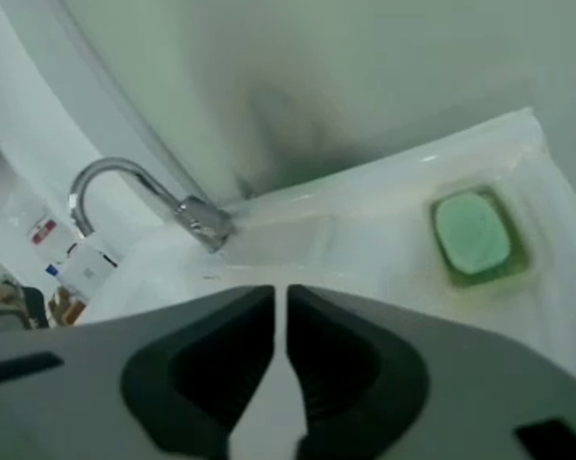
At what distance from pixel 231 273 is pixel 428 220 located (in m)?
0.302

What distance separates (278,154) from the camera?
0.492 m

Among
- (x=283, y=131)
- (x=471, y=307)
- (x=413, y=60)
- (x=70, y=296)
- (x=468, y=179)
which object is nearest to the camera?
(x=471, y=307)

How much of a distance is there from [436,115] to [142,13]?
59.5cm

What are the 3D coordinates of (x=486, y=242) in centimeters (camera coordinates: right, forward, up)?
(18.0, 19.4, -2.1)

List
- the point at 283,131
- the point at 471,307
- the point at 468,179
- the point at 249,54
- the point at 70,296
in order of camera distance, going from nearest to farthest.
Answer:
the point at 471,307
the point at 468,179
the point at 249,54
the point at 283,131
the point at 70,296

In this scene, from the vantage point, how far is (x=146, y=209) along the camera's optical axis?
2.069 feet

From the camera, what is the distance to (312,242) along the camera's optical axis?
33.8 centimetres

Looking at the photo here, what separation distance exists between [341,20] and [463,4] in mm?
171

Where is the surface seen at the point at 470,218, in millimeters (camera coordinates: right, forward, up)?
(183, 217, 3)

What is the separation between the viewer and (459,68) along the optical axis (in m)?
0.250

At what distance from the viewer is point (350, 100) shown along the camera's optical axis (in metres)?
0.348

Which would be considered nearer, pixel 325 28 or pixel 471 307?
pixel 471 307

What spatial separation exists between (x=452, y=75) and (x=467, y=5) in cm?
9.9

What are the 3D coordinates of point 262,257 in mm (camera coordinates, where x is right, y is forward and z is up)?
(-39, 375, -42)

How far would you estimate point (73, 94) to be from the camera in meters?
0.427

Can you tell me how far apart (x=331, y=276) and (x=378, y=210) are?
10.4 cm

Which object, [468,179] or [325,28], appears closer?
[468,179]

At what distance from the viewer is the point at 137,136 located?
572mm

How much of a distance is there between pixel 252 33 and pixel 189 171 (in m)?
0.459

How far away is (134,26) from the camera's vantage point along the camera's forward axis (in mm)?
343

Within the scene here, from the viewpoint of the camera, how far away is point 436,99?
0.297 metres

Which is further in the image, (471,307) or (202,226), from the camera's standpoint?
(202,226)
